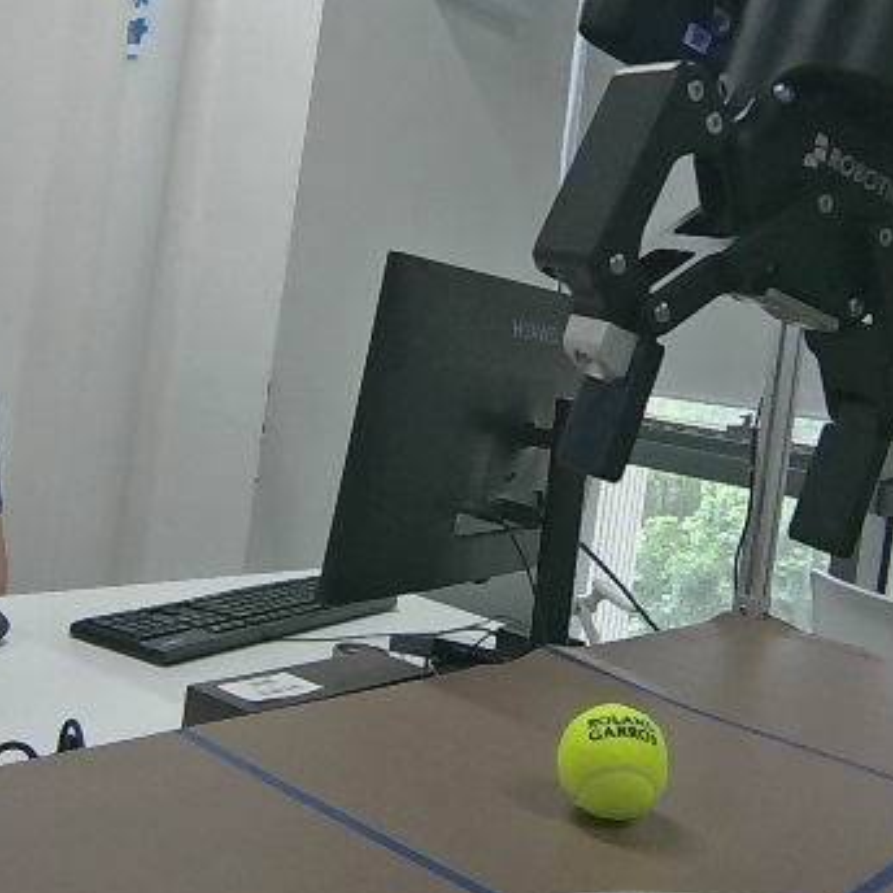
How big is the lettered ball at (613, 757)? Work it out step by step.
Real span ≈ 6.6 cm
Edges: (613, 704), (613, 819)
Span in the image = 819 − 704 = 115 px
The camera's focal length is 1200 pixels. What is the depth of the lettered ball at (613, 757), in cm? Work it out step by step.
Depth = focal length × real span ÷ span in the image = 1200 × 6.6 ÷ 115 = 68.9 cm
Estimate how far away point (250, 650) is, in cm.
135.7
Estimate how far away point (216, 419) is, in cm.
254.0
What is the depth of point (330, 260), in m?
2.555
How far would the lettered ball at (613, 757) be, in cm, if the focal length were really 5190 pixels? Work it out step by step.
Depth = focal length × real span ÷ span in the image = 5190 × 6.6 ÷ 115 = 297.9 cm
